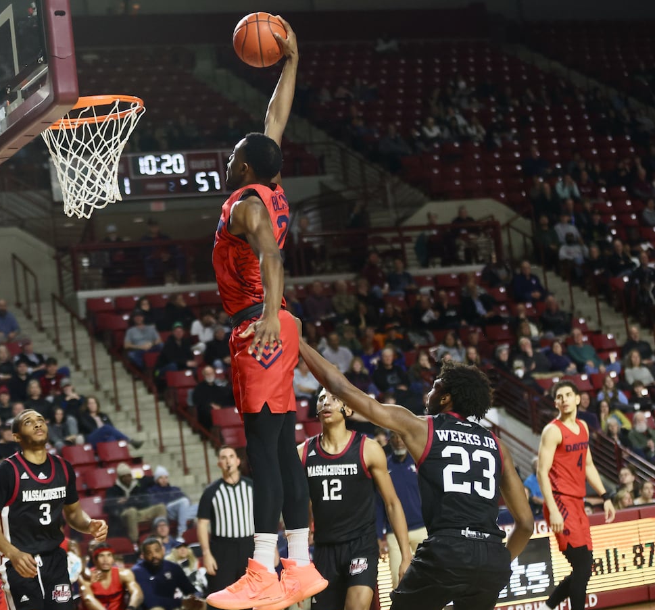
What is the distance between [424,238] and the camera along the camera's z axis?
63.3 feet

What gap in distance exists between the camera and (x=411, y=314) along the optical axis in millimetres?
16836

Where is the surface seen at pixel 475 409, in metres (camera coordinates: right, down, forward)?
(0.73, 0.52, 5.50)

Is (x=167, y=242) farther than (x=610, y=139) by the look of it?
No

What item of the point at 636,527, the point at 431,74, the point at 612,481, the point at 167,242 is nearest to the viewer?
the point at 636,527

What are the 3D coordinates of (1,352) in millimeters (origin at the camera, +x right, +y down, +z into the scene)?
(-4050, 597, 13782)

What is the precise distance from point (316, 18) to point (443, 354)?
499 inches

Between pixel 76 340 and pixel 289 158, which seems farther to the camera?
pixel 289 158

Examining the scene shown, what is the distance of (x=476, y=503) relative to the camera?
5.37 metres

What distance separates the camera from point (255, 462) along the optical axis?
4836 millimetres

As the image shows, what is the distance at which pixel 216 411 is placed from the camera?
1368 centimetres

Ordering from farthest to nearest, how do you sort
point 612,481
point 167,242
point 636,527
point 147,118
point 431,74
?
point 431,74 → point 147,118 → point 167,242 → point 612,481 → point 636,527

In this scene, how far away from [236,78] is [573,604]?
685 inches

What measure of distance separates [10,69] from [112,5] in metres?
18.7

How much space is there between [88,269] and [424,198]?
6.69 m

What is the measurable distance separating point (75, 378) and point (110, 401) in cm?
69

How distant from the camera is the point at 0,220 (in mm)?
18542

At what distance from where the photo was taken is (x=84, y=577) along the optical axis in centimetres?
945

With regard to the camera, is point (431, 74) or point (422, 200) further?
point (431, 74)

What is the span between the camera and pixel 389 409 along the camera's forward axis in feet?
17.3

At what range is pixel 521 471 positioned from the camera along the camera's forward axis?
14.6 metres

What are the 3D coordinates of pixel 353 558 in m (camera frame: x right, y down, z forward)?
(0.16, 1.59, 6.94)

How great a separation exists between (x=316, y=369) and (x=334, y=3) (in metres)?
22.2
